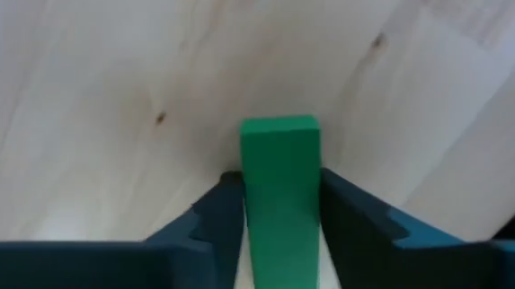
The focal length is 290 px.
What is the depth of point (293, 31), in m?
0.102
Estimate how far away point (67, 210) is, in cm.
12.2
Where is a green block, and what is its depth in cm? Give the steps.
Position in the image: (279, 139)
Endpoints: (246, 203), (317, 203)
Size in the image = 317 − 246 = 71 px
True size ≈ 2.3 cm
Distance = focal length × true size / size in the image = 290 × 2.3 / 71 = 9.4 cm
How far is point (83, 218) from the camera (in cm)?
12.3
